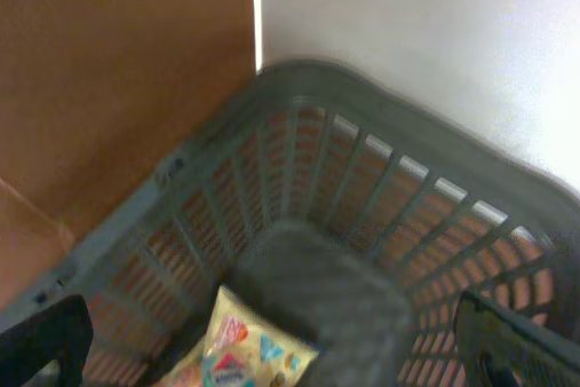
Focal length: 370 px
[INFO] the packet at (255, 356) forward separation from the fingertips along the tool axis: 20.9 cm
[INFO] required lateral move for the packet at (255, 356): left
